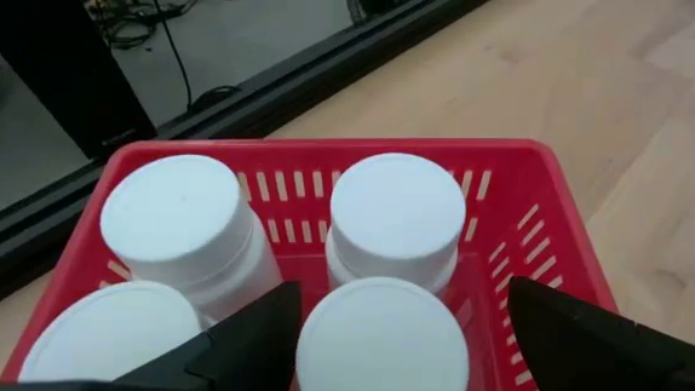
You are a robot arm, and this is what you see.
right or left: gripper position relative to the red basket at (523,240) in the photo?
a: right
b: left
b
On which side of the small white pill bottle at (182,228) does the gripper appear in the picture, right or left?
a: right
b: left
a
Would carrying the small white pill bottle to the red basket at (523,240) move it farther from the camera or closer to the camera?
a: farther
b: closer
a
